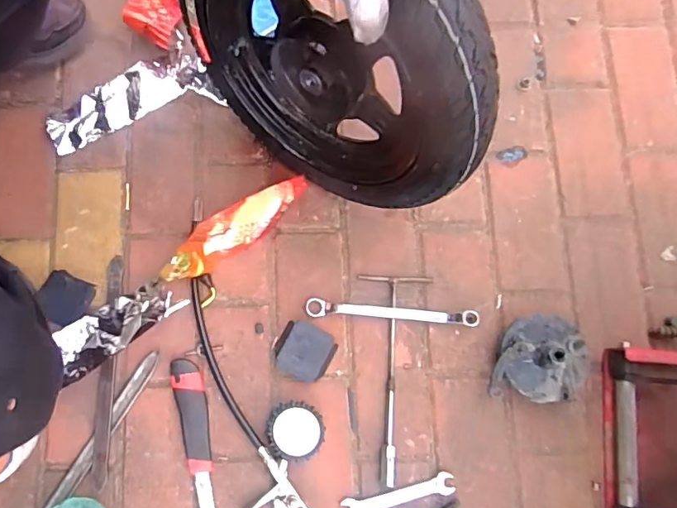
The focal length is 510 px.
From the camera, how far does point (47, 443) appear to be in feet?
1.904

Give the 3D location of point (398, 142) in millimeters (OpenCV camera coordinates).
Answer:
(58, -115, 575)

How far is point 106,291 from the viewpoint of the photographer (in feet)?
2.083

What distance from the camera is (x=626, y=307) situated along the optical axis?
0.751m

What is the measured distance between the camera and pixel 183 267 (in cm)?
61.7

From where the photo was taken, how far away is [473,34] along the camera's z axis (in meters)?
0.415

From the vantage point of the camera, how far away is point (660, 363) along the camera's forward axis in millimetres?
690

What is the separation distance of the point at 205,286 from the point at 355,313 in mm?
200

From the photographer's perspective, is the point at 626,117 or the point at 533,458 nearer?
the point at 533,458

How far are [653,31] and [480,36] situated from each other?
1.978 feet

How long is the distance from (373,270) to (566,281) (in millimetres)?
262

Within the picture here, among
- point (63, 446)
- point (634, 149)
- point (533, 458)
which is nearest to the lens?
point (63, 446)

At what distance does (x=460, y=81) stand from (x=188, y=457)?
1.636 ft

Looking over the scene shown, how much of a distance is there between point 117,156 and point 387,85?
1.278 feet

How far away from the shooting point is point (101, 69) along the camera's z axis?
71.5cm

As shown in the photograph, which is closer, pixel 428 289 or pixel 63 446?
pixel 63 446

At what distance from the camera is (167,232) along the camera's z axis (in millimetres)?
672

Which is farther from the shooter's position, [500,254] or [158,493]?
[500,254]

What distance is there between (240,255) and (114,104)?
11.09 inches

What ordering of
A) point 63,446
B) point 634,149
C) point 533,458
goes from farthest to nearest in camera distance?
point 634,149 → point 533,458 → point 63,446

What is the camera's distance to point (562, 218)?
30.33 inches

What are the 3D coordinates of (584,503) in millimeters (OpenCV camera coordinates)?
(301, 315, 668)

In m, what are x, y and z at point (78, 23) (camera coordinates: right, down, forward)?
(-0.360, -0.315, 0.685)
